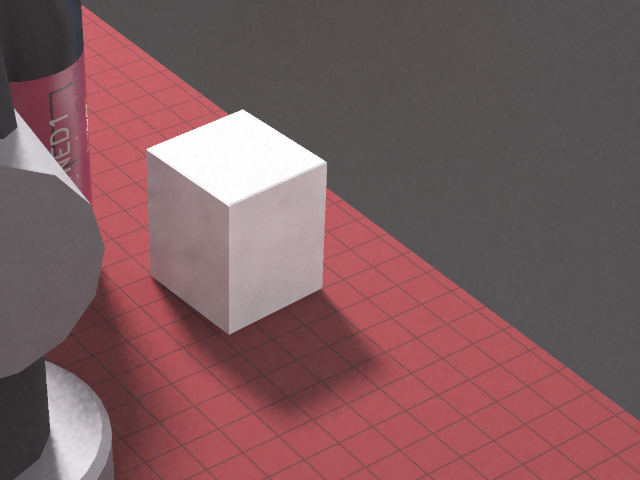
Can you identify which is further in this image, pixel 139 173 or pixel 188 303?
pixel 139 173

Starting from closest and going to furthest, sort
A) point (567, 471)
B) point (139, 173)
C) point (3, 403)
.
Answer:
1. point (3, 403)
2. point (567, 471)
3. point (139, 173)

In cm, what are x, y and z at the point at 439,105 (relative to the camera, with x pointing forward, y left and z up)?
(290.1, -20.4, 22.9)

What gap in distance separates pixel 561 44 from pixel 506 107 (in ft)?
0.860

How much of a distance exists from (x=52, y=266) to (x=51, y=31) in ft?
0.605

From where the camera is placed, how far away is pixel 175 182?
831 millimetres

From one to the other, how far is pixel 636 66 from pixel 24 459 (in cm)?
246.1

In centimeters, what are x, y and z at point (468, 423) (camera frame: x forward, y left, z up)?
(79.7, -7.0, -8.6)

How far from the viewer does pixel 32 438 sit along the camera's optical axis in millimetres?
707

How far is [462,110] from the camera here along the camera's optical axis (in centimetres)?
289.0

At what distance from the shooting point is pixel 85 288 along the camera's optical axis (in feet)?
2.135

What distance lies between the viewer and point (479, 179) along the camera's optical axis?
2.713m

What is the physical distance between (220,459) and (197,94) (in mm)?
330

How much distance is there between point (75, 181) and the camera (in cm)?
84.1

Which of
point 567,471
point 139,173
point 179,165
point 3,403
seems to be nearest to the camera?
point 3,403

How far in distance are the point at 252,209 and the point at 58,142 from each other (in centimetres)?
9.9

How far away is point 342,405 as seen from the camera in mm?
805

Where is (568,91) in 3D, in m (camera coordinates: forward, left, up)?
(2.955, -0.431, 0.258)

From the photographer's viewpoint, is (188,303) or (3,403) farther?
(188,303)

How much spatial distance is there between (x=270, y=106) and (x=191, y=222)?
2.059m

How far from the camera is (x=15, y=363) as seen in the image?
653mm

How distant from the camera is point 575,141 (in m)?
2.818
